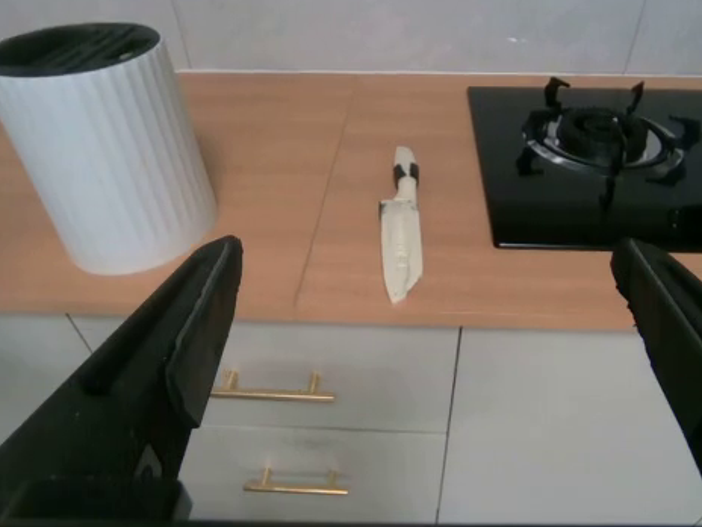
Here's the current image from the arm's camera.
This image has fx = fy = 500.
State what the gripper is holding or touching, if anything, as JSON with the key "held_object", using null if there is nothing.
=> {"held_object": null}
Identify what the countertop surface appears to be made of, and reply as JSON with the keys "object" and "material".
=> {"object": "countertop", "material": "wood or wood-look laminate"}
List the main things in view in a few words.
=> White ribbed container, knife, black gas stove, countertop, drawers, gripper fingers
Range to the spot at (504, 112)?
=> around 0.753 m
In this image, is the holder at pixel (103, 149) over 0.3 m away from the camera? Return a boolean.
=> true
